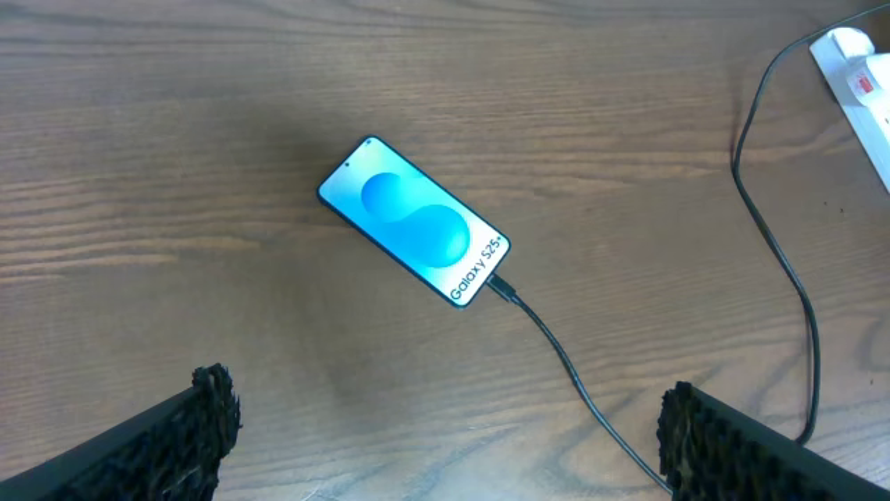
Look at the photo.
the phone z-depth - 376mm.
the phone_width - 73mm.
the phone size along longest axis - 155mm.
